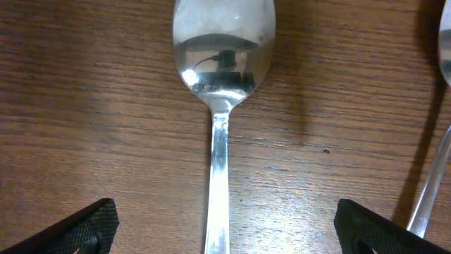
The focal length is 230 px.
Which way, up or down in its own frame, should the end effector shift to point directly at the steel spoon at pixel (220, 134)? It's up.
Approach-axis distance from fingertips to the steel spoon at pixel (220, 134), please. About 1.1 in along the axis.
